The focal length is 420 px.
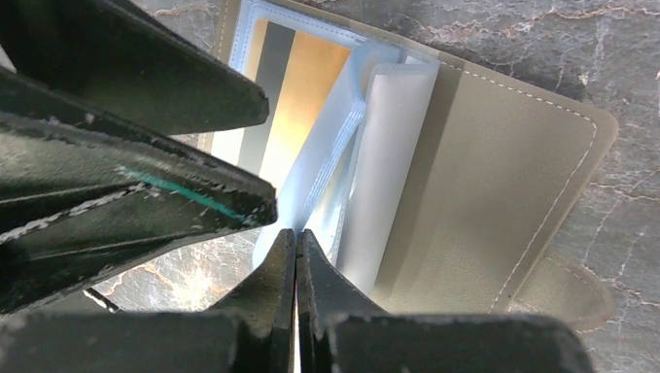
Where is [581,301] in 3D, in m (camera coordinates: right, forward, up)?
(0.093, 0.161, -0.043)

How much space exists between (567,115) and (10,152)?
0.161m

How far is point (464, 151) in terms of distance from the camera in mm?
163

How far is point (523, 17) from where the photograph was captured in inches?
5.69

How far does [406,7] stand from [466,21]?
22 mm

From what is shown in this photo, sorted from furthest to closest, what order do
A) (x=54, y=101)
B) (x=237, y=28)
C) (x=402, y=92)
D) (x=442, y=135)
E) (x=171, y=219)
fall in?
1. (x=237, y=28)
2. (x=442, y=135)
3. (x=402, y=92)
4. (x=171, y=219)
5. (x=54, y=101)

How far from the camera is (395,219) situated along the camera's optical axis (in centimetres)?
18.2

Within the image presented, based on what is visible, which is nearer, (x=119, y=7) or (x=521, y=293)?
(x=119, y=7)

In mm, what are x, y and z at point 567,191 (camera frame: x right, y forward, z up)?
(83, 153, -2)

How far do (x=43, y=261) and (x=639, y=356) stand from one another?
199 mm

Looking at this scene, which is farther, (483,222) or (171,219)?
(483,222)

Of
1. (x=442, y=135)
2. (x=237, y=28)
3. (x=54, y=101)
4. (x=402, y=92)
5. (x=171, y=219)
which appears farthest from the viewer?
(x=237, y=28)

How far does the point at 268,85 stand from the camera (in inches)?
7.28

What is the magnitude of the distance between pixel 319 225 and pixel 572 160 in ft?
0.295

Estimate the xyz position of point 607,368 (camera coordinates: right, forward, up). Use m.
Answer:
(0.104, 0.163, -0.068)

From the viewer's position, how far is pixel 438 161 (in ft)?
0.551

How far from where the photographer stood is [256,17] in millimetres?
182

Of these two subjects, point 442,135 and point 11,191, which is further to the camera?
point 442,135

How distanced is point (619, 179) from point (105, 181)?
15.7cm

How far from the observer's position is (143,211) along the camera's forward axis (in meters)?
0.103

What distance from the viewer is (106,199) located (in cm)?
9.6

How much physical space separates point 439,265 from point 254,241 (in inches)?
3.71

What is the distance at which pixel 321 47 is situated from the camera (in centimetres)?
17.2
